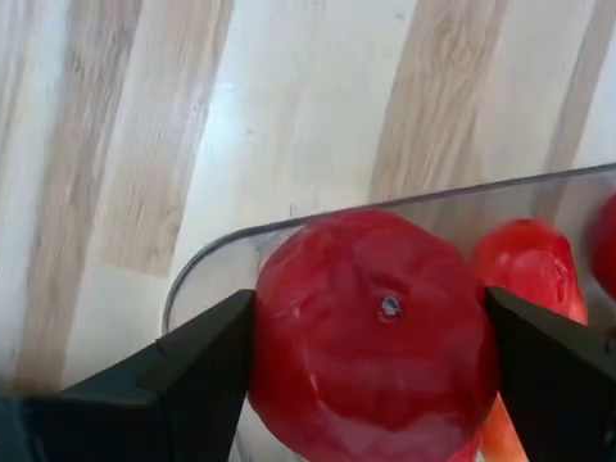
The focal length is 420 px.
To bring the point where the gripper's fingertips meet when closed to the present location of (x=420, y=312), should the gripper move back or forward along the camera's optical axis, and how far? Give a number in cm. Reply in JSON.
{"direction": "back", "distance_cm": 2.3}

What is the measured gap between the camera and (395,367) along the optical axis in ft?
0.264

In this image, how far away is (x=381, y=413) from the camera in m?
0.079

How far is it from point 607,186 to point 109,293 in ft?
0.906

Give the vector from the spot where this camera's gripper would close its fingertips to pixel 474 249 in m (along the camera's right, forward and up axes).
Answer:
(0.066, 0.093, 0.011)

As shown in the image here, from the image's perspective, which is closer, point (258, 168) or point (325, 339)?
point (325, 339)

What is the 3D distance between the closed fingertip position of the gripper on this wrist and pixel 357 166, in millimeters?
122

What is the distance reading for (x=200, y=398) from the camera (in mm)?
70

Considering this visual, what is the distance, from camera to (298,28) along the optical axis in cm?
21.0

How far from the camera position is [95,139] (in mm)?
217

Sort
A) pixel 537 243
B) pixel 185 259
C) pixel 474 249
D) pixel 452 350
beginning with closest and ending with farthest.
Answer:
1. pixel 452 350
2. pixel 537 243
3. pixel 474 249
4. pixel 185 259

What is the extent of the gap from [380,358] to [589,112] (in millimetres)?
210

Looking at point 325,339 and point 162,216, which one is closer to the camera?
point 325,339

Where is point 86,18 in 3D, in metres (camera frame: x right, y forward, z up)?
(-0.108, 0.210, 0.104)

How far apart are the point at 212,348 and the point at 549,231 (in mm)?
171

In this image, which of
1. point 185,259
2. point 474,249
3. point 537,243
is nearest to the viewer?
point 537,243

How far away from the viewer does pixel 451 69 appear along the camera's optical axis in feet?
0.694

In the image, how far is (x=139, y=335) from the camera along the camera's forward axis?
22.9 centimetres

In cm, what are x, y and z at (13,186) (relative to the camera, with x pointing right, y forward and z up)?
(-15.0, 22.0, 2.2)

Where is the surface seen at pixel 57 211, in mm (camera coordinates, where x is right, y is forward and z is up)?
(-129, 221, 10)

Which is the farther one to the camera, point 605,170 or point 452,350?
point 605,170

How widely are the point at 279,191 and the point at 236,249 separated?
1.50 inches

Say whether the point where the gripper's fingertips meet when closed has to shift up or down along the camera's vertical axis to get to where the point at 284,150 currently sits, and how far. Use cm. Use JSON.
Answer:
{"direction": "up", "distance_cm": 6.2}

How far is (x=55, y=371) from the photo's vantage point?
0.232 m

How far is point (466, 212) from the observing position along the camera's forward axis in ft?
0.721

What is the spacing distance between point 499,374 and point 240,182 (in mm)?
161

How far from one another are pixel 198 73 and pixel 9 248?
13.3 cm
